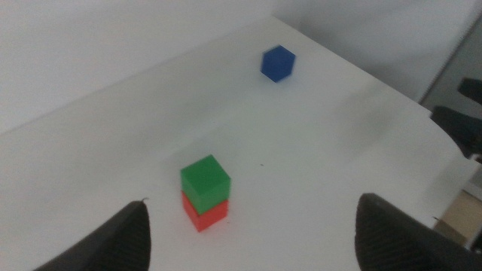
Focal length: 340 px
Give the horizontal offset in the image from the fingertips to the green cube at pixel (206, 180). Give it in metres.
Left: 0.048 metres.

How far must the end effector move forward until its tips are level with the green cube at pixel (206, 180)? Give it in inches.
11.5 inches.

